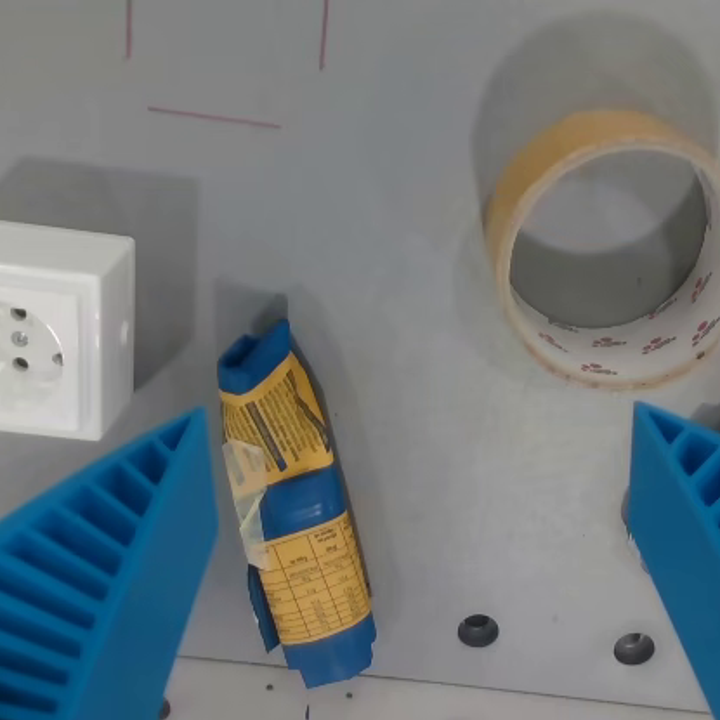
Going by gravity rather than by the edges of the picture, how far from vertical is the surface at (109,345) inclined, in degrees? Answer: 5°.
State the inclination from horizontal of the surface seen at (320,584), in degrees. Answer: 11°.
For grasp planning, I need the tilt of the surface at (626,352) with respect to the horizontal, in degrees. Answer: 90°.
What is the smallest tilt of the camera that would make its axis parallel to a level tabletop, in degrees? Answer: 68°.
